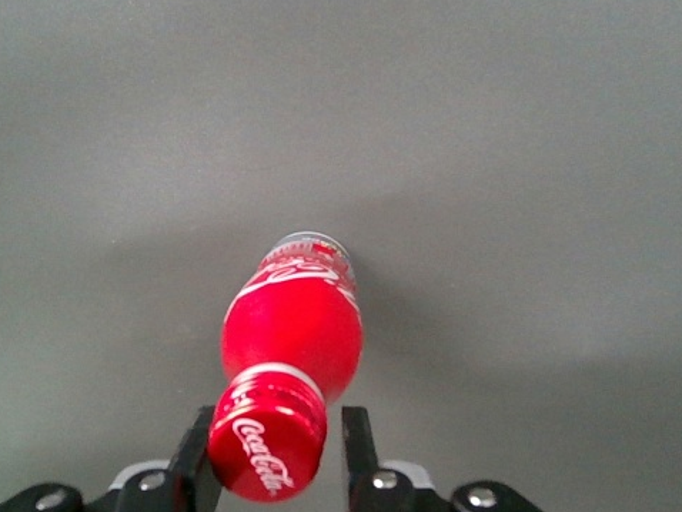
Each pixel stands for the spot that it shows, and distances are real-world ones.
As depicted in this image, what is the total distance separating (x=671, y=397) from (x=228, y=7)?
32.7 cm

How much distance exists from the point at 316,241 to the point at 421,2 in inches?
5.38

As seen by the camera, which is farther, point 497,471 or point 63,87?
point 497,471

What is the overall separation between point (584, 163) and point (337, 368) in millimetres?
205

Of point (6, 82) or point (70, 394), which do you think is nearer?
point (6, 82)

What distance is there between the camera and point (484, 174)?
301mm

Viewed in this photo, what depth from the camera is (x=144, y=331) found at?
1.043 ft

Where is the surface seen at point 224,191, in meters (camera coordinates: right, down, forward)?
(-0.065, -0.036, 0.303)

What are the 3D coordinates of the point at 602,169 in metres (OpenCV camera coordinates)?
(0.140, -0.047, 0.300)

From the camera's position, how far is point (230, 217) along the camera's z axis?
1.001ft

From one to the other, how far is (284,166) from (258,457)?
20.1cm

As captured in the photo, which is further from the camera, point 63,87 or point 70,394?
point 70,394

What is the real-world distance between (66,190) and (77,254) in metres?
0.037

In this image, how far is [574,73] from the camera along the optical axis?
29.1 cm

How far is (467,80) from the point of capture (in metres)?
0.292

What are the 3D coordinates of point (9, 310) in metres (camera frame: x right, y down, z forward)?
(-0.198, 0.032, 0.316)

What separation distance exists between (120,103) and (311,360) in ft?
0.698

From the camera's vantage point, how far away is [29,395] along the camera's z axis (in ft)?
1.068

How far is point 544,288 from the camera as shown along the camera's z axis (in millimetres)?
312

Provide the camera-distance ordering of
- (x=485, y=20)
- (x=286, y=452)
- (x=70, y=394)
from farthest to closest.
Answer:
(x=70, y=394), (x=485, y=20), (x=286, y=452)

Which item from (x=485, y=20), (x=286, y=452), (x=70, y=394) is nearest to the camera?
(x=286, y=452)

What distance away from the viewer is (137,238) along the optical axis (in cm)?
30.8

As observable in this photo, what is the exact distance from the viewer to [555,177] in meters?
0.301
